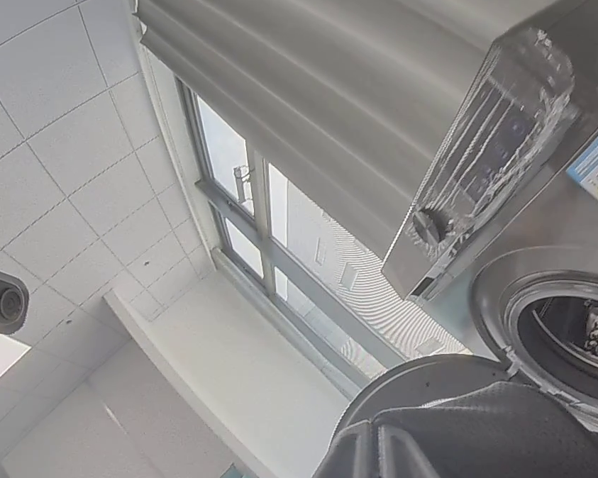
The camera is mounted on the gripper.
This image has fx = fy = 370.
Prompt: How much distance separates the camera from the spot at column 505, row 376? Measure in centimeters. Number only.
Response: 58.8

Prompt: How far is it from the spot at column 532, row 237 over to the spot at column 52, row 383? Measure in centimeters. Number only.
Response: 462.5

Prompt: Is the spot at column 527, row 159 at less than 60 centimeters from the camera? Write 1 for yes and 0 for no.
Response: 1

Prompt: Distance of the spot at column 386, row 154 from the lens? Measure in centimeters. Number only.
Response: 112.0

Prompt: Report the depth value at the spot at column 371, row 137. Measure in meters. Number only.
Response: 1.127

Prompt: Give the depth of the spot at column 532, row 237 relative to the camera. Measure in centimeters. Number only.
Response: 38.0

